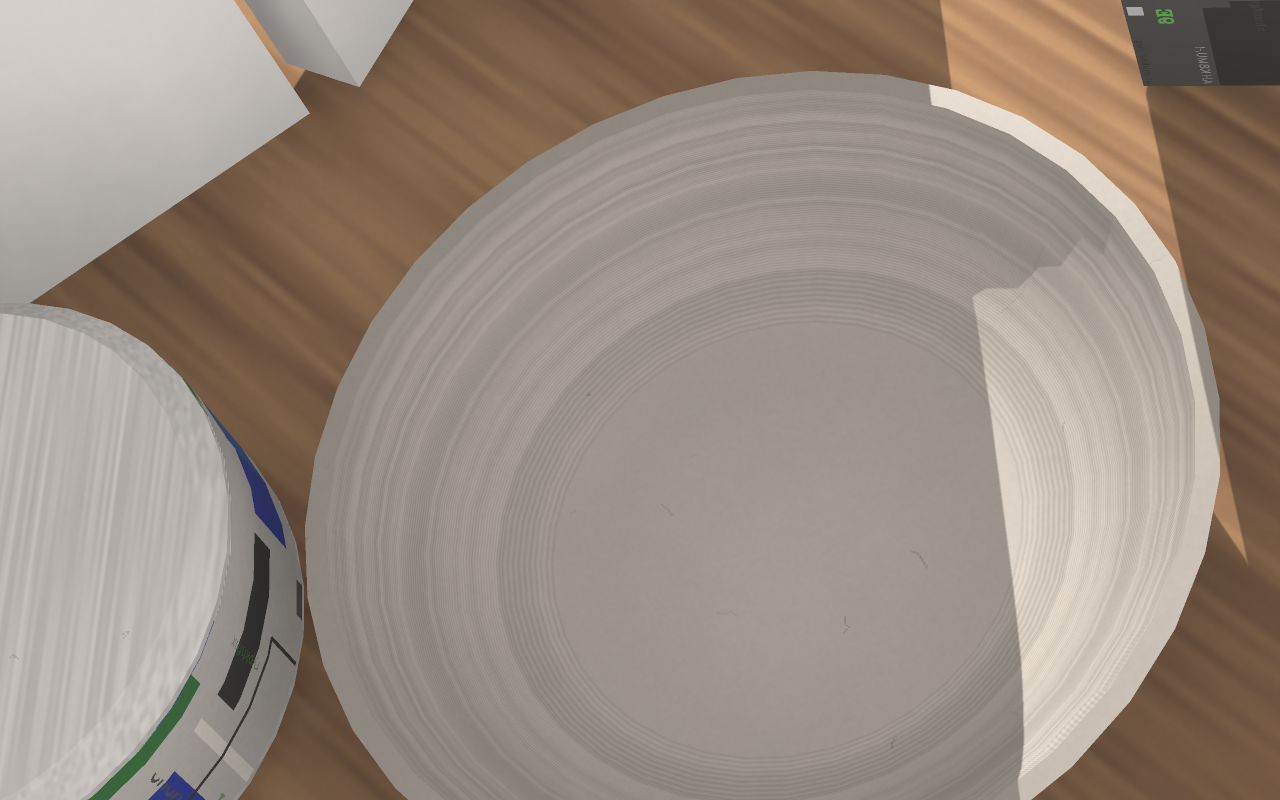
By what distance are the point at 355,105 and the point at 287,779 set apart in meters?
0.110

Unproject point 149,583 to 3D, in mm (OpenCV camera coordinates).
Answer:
(-63, 24, 409)

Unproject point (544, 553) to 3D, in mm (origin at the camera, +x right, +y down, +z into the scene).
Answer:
(-13, 21, 430)

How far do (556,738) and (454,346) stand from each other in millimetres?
58

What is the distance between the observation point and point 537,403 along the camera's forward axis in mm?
439

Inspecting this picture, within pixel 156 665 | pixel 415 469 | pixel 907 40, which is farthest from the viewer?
pixel 907 40

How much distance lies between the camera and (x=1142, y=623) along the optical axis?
1.256ft

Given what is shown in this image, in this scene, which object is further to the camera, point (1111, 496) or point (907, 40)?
point (907, 40)

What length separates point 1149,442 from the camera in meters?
0.401

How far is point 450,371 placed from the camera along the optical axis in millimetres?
436

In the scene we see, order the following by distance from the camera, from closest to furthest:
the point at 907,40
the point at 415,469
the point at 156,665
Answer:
the point at 156,665 < the point at 415,469 < the point at 907,40

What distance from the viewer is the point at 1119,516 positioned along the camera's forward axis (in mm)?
402

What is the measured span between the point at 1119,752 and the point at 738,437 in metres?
0.069

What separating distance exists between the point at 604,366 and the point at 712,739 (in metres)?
0.059

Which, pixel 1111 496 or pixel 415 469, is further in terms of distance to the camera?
pixel 415 469

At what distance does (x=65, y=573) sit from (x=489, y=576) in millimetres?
56

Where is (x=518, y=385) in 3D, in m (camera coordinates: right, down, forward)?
(-0.017, -0.002, 0.439)

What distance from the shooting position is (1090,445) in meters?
0.410

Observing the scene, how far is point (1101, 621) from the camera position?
0.394m

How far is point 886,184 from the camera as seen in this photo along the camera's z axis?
432 millimetres

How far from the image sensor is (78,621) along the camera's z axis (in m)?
0.409

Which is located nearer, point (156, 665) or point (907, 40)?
point (156, 665)

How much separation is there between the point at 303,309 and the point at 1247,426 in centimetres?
14.0
